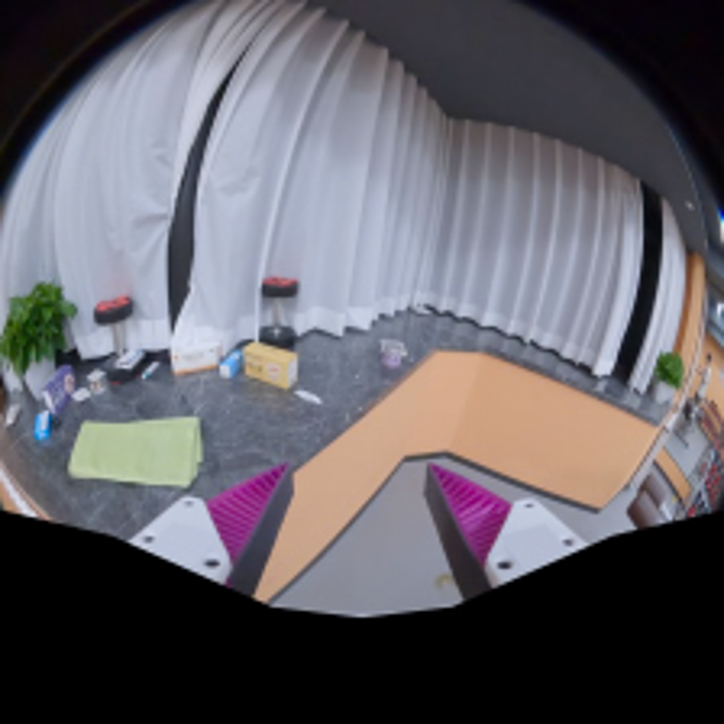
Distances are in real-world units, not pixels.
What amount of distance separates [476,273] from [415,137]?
1018 mm

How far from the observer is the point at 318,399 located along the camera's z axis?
0.831 metres

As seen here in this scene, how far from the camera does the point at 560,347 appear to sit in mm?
1675

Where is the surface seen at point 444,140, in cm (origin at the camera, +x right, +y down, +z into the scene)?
(55.1, -147.9, 139.7)

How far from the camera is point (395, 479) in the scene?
1642mm

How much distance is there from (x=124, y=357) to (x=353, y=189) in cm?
106.8

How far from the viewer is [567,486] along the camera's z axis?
5.013 ft

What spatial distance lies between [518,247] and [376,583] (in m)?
2.155

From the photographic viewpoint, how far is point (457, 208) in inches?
65.82

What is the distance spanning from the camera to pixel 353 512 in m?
1.277

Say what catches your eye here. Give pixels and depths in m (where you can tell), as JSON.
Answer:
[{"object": "towel", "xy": [137, 454], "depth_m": 0.466}, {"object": "yellowish box", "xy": [273, 366], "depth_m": 0.835}, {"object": "potted green plant", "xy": [37, 324]}, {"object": "tan tabletop", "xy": [470, 431], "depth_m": 1.789}]

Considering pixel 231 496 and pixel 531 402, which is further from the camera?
pixel 531 402

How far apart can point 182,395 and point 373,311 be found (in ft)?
3.099

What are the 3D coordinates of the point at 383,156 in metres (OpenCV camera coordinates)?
(0.090, -0.887, 0.991)

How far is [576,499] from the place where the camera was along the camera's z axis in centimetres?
150.7

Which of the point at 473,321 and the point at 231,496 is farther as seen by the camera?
the point at 473,321

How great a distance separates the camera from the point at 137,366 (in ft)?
2.454

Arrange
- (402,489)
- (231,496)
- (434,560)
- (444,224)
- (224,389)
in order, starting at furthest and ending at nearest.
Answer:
(444,224) > (402,489) > (434,560) > (224,389) > (231,496)
